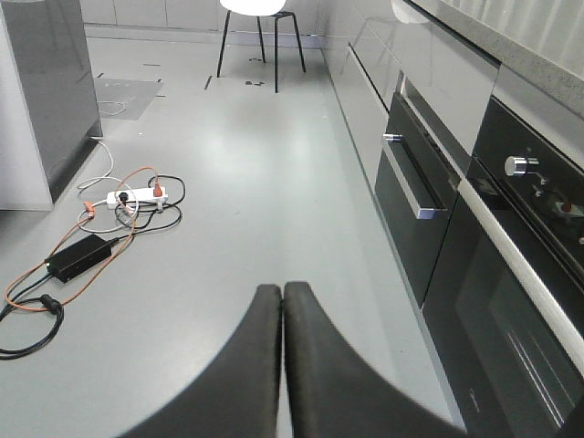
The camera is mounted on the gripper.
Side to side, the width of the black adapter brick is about 0.1 m.
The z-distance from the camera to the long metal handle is 1.2 m.
